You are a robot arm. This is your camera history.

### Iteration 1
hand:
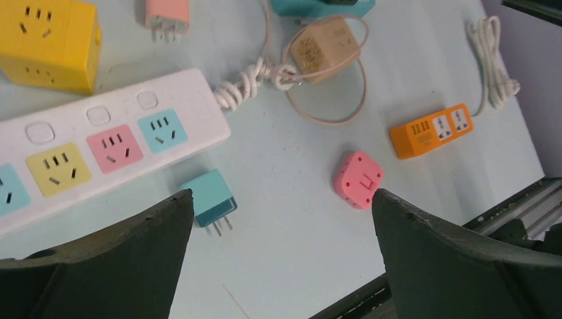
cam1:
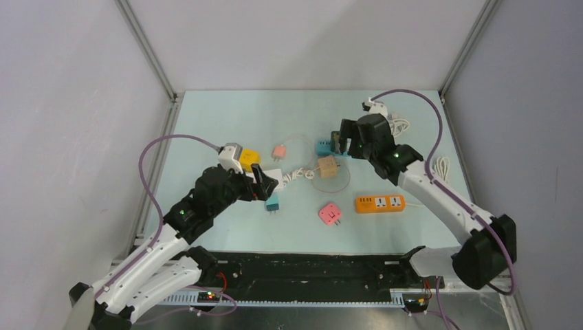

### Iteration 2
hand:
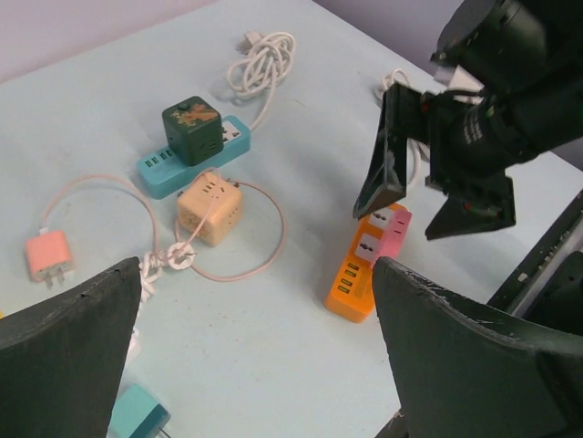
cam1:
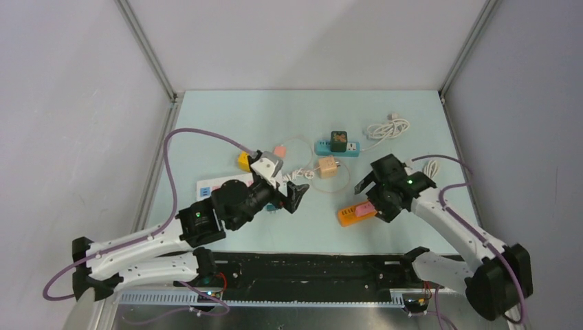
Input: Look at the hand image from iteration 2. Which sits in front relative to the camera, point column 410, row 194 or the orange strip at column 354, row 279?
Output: The orange strip at column 354, row 279.
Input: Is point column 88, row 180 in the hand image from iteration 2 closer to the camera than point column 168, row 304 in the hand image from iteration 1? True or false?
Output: False.
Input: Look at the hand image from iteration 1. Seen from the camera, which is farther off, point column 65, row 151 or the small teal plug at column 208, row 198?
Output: The small teal plug at column 208, row 198.
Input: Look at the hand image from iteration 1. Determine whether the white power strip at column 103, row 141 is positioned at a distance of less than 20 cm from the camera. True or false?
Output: False.
